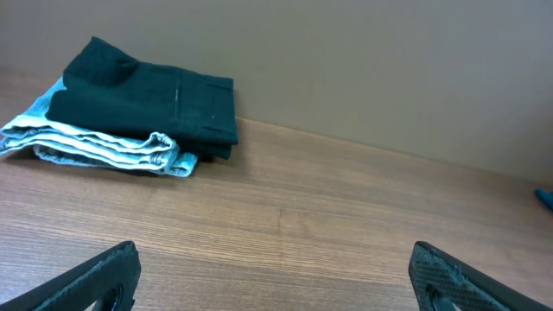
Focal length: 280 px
To reach the horizontal middle of the picture, the blue fabric at x=70, y=145 must slide right.
The answer for where the blue fabric at x=70, y=145 is vertically in the image relative to the dark garment at x=130, y=98 is down.
From the jaws, the dark garment at x=130, y=98 is off to the left as seen in the photo.
